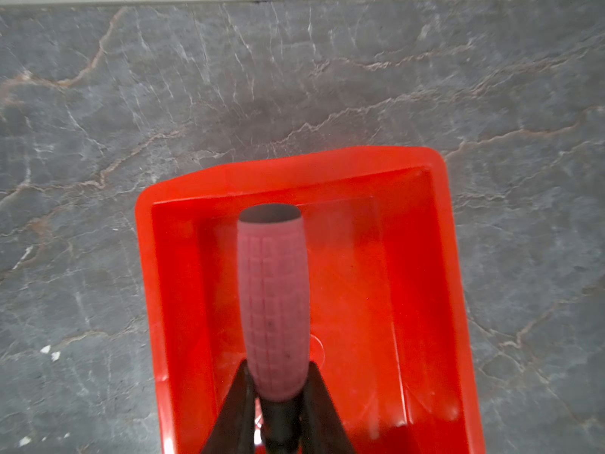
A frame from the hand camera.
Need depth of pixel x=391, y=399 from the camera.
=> Somewhere near 16.6 cm.
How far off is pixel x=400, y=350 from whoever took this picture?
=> It's about 16.4 cm away.
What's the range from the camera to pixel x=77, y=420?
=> It's 14.9 cm away.
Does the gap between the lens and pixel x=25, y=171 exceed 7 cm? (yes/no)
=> yes
